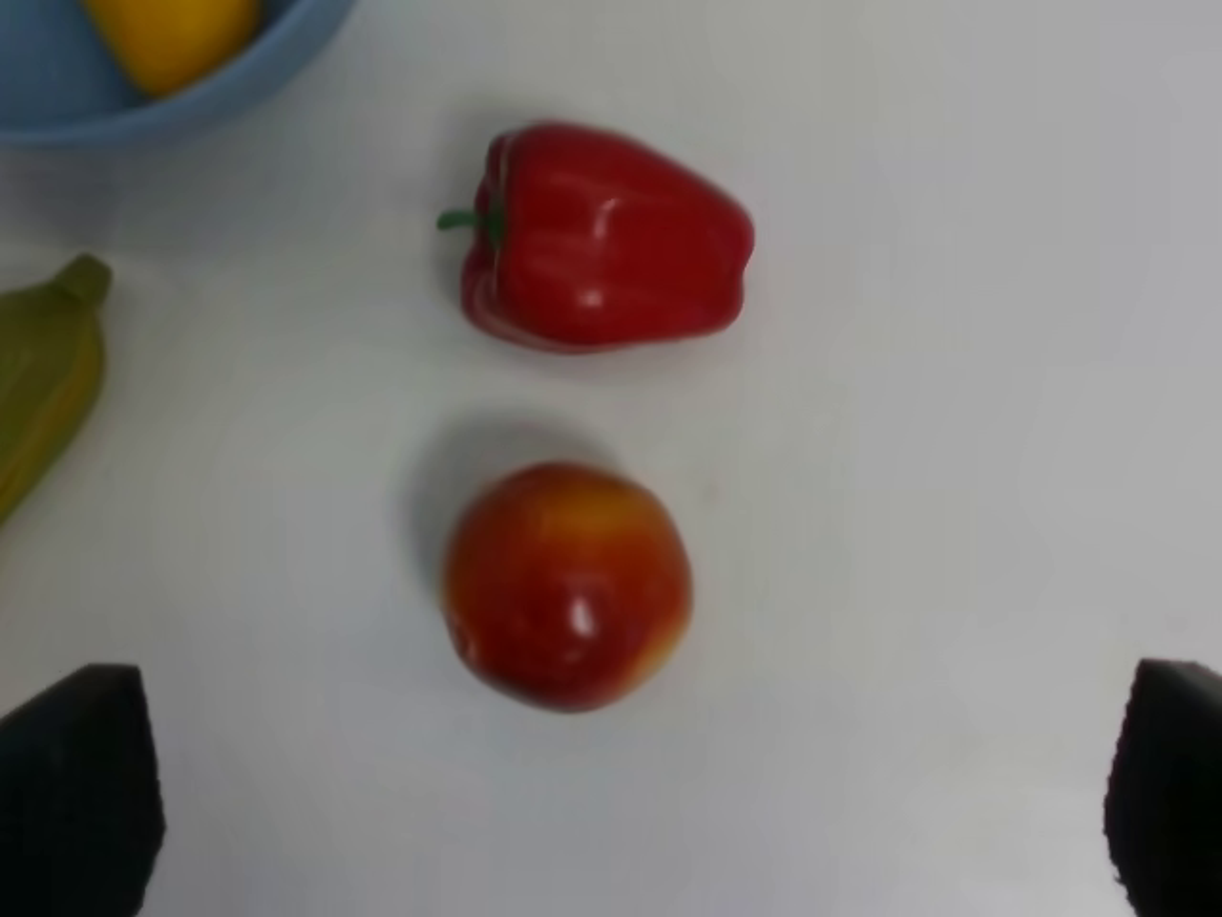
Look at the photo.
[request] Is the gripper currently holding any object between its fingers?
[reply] No, nothing is held between the gripper's fingers.
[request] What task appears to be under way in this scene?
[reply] The gripper appears to be positioned to pick up items of produce from a white surface, possibly to sort them.
[request] For a two-finger grasp, how wide is the apple @ 568,585? I need it in meters. Digits only.
[reply] 0.074
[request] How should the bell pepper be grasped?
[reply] It should be grasped gently around the sides of its body, avoiding the thin green stem.
